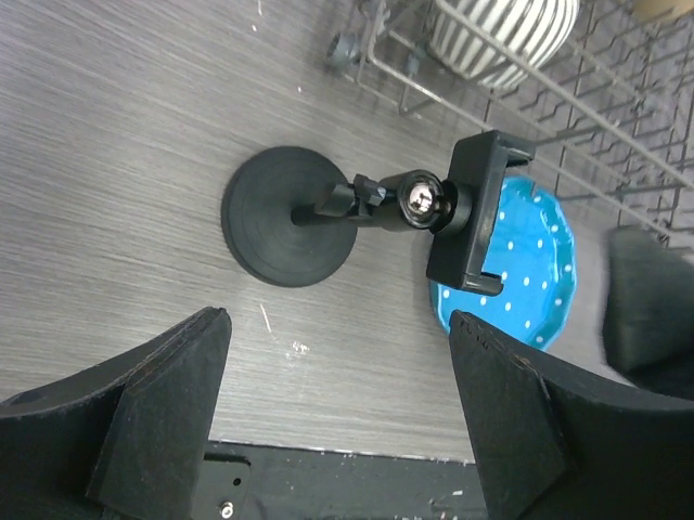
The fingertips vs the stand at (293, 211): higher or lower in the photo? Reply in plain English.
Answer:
The fingertips are lower in the photo.
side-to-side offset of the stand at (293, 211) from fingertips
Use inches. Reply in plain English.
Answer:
Relative to the jaws, the side-to-side position of the stand at (293, 211) is 1.5 in left.
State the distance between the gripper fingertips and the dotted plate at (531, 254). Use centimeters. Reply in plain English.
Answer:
The straight-line distance between the gripper tips and the dotted plate at (531, 254) is 36.8 cm.
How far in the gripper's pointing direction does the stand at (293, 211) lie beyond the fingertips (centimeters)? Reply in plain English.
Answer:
Depth-wise, along the approach, the stand at (293, 211) lies in front of the fingers by 16.0 cm.
